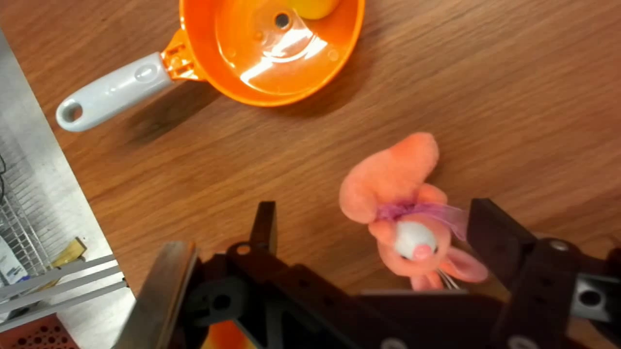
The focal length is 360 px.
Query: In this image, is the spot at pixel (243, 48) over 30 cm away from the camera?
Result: no
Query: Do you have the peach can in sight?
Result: no
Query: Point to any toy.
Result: (388, 182)
